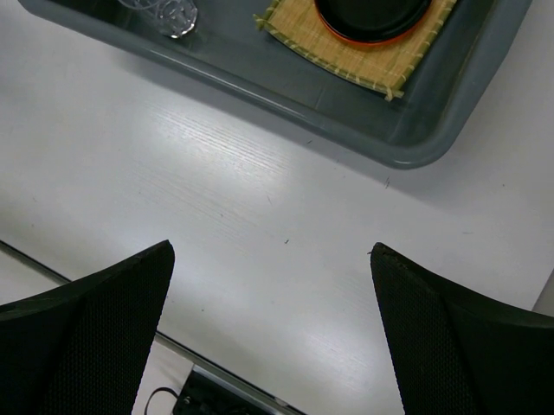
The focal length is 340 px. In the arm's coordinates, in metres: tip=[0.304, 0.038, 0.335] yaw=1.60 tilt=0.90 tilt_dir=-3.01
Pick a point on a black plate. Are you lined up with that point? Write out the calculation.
Black plate: at (358, 21)
Going straight down, the gripper lands at: (312, 225)
Error right in the picture ≈ 0.061 m
Error up in the picture ≈ 0.263 m
Picture right, in the arm's axes = (cos(yaw), sin(yaw)) = (cos(1.60), sin(1.60)) = (-0.029, 1.000)
Picture up, in the arm's axes = (-sin(yaw), cos(yaw)) = (-1.000, -0.029)
Move = error right × picture right + error up × picture up = 0.061 × (-0.029, 1.000) + 0.263 × (-1.000, -0.029) = (-0.265, 0.053) m
Goal = tip + move = (0.304, 0.038) + (-0.265, 0.053) = (0.039, 0.091) m
Length of the move = √((-0.265)² + 0.053²) = 0.270 m
Lined up (within 0.02 m)? 0.270 ≥ 0.02, so no
